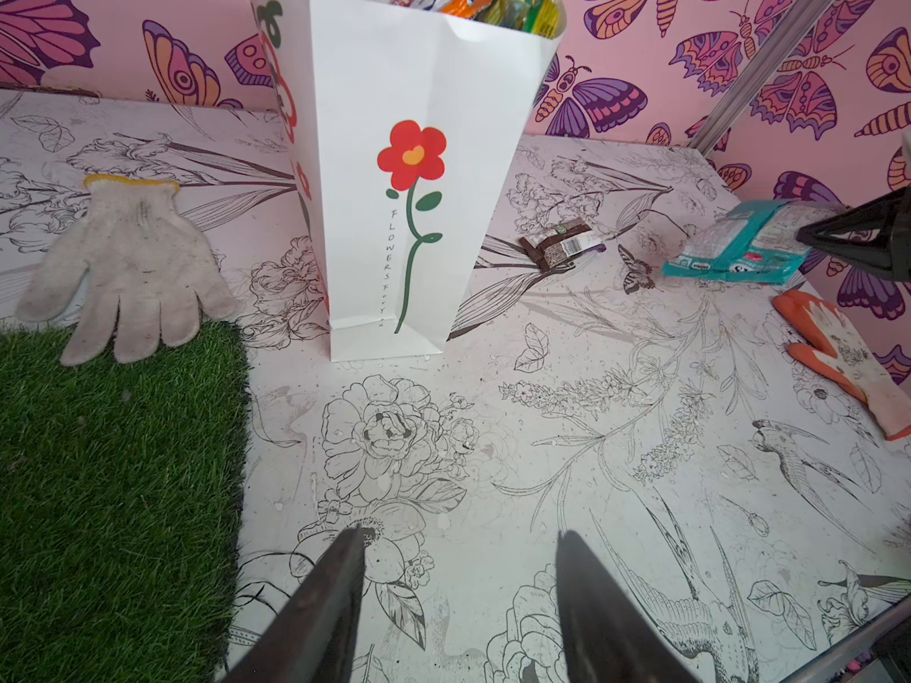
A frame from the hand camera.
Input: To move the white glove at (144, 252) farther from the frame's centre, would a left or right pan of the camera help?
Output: Right.
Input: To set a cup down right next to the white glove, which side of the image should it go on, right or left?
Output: Left.
